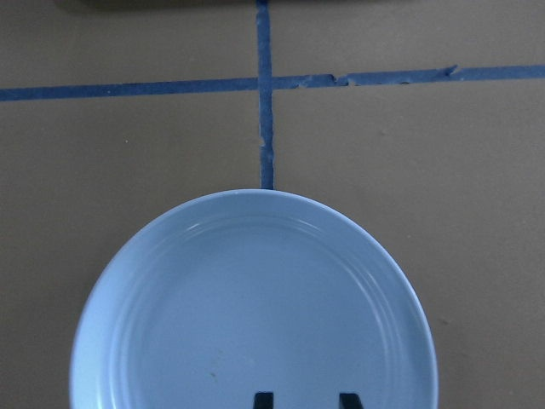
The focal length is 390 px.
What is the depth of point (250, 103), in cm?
27.6
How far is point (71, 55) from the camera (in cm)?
29.0
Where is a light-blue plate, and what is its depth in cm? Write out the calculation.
Pixel: (247, 293)
Edge pixels: (88, 299), (417, 299)
Apparent span = 417 - 88 = 329 px
Actual span ≈ 19.2 cm
Depth = focal length · actual span / apparent span = 390 · 19.2 / 329 = 22.8 cm
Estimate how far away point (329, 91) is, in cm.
27.5
